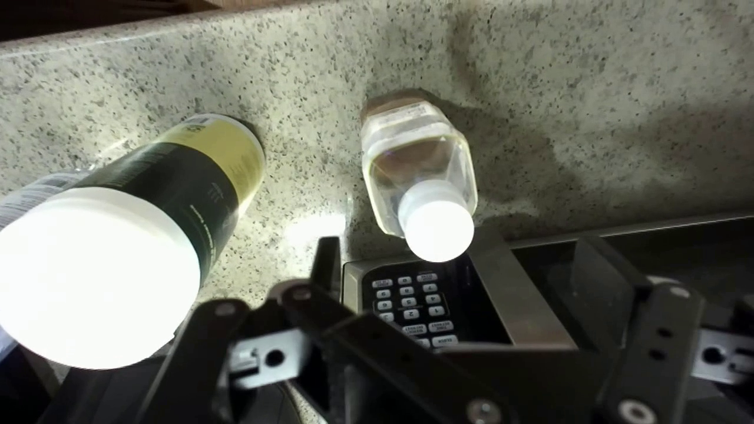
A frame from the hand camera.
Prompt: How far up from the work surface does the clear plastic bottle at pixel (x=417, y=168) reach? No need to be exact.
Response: 21 cm.

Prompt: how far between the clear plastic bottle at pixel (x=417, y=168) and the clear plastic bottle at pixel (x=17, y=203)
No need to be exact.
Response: 28 cm.

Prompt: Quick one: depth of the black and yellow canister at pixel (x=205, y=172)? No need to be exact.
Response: 27 cm.

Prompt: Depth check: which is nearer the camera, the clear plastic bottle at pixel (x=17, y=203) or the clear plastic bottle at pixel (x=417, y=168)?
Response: The clear plastic bottle at pixel (x=417, y=168).

